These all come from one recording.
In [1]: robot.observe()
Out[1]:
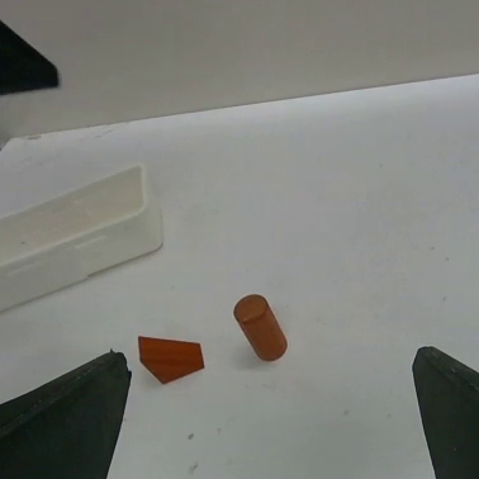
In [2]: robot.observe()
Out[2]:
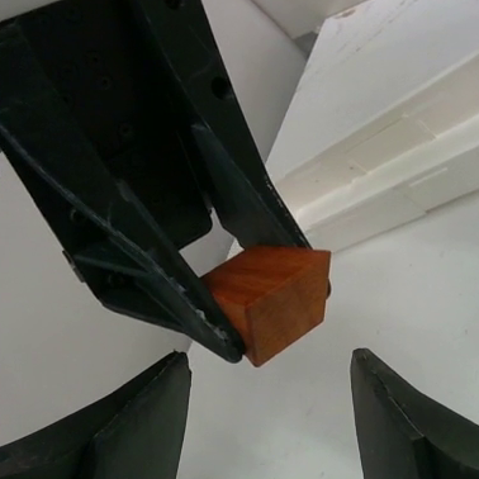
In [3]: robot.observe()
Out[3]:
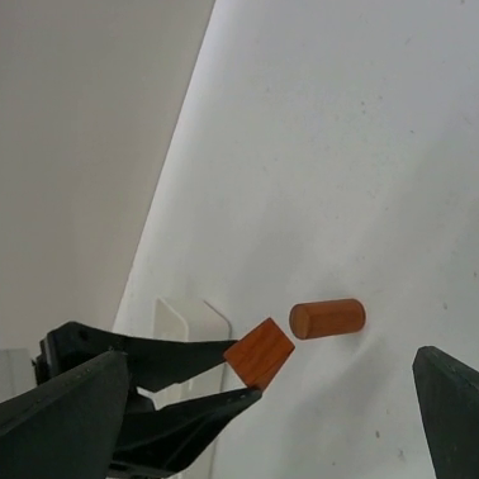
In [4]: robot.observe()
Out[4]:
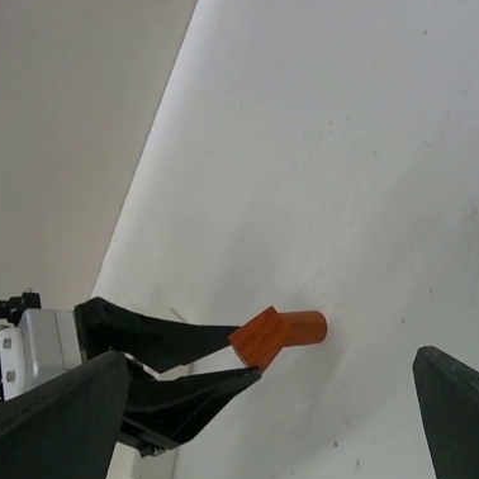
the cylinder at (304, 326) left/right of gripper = Right
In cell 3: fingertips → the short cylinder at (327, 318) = 25 cm
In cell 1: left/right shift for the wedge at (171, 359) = Left: 9 cm
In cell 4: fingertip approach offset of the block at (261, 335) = 14 cm
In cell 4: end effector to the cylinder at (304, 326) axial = 16 cm
